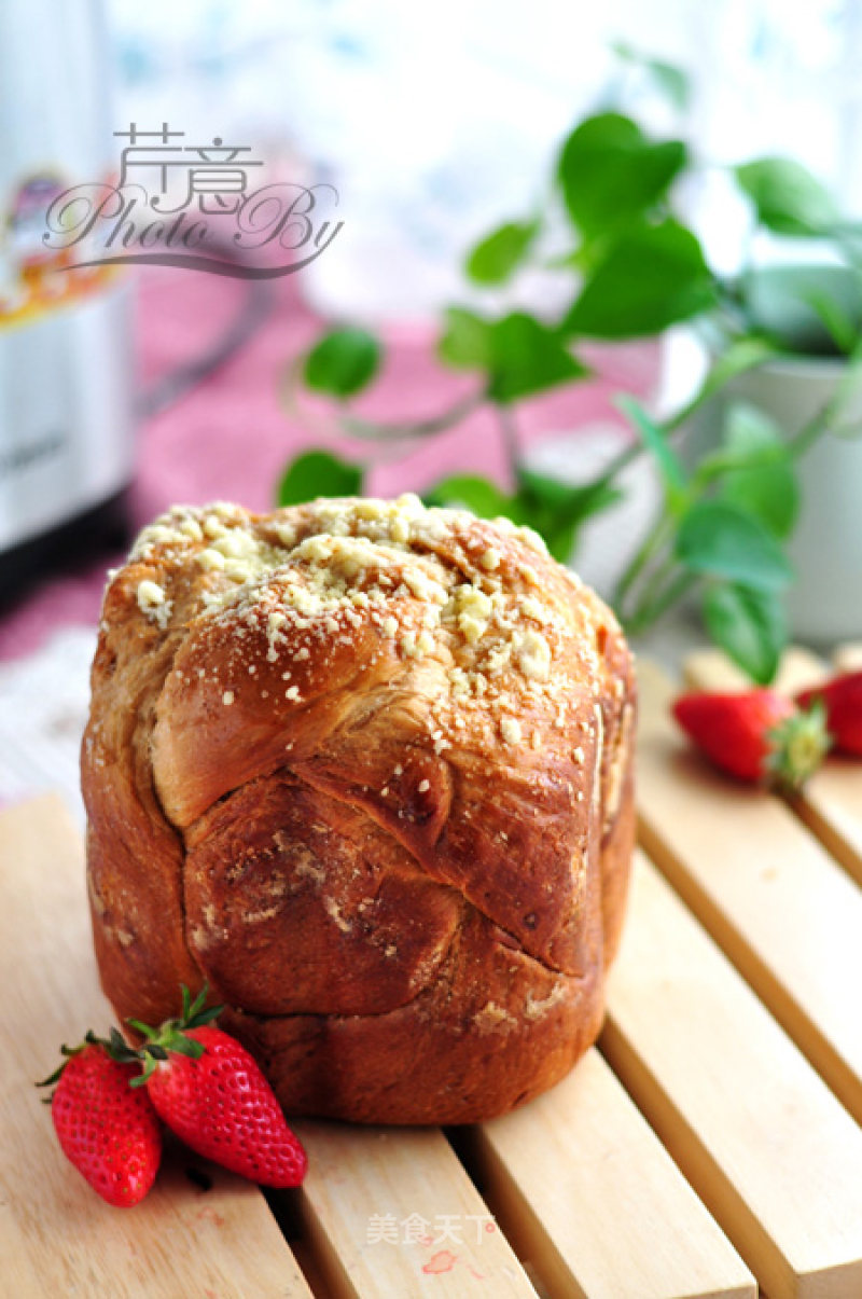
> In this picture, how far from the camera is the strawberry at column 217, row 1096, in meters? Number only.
0.557
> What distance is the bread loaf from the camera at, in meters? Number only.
0.548
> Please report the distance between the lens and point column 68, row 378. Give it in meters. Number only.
0.830
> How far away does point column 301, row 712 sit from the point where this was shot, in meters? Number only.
0.549
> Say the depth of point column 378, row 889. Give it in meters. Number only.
0.555
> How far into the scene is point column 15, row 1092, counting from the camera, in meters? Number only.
0.596
